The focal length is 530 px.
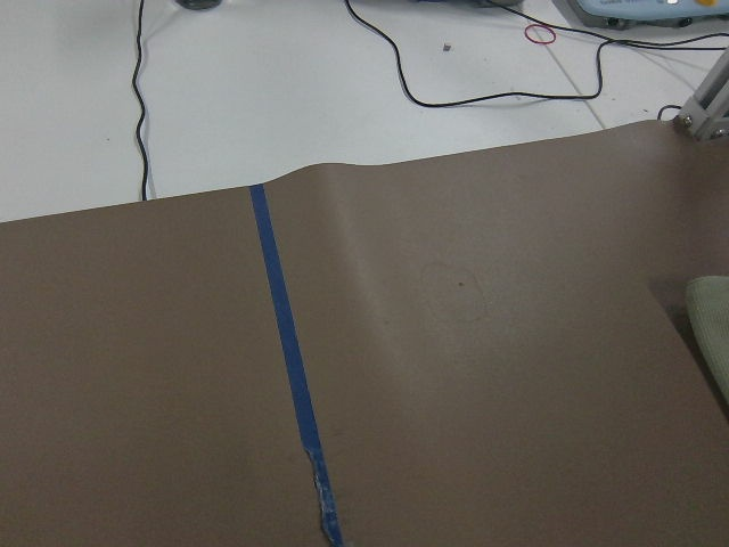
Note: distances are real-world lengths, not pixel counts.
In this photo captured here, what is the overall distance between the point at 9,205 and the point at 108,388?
295mm

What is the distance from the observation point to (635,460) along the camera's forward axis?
304 mm

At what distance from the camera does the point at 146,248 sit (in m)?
0.36

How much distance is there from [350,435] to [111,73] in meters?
0.52

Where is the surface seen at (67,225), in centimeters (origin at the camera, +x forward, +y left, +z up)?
(36.3, 20.4, 3.5)

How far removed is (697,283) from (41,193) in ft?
1.86

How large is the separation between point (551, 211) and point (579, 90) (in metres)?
0.33

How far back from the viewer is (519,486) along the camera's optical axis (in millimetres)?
293

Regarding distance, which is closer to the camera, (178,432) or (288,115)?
(178,432)

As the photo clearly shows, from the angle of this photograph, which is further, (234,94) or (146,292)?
(234,94)

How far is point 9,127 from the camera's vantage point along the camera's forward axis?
1.797 ft

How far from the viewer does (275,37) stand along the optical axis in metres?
0.66

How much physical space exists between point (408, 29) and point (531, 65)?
0.538ft

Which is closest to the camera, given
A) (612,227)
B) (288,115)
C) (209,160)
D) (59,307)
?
(59,307)

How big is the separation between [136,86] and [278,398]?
1.483 ft

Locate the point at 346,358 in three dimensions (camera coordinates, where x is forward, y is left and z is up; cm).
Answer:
(32.6, 1.1, -5.0)

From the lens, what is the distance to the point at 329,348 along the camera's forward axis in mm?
328

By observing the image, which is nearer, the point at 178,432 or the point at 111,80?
the point at 178,432

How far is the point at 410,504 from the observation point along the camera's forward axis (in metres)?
0.28

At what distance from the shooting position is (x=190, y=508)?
0.28 m

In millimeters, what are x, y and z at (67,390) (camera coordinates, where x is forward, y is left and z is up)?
(304, 171, -65)

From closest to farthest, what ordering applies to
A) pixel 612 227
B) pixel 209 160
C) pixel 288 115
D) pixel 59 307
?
pixel 59 307, pixel 612 227, pixel 209 160, pixel 288 115

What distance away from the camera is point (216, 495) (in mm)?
280
